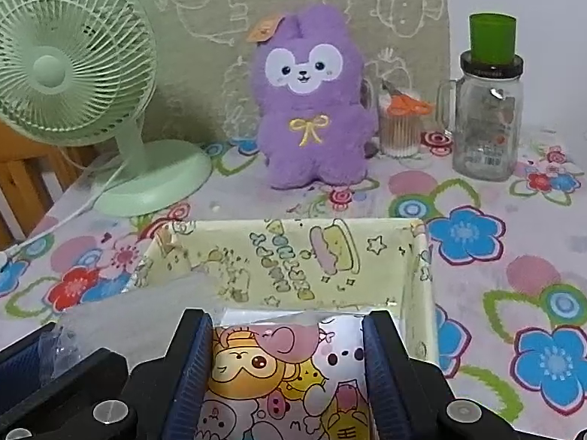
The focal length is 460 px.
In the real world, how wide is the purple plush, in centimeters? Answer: Approximately 12.2 centimetres
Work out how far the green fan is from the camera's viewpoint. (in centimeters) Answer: Approximately 38.5 centimetres
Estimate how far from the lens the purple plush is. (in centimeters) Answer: Approximately 51.6 centimetres
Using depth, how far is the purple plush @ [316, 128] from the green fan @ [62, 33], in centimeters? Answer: Approximately 29.3 centimetres
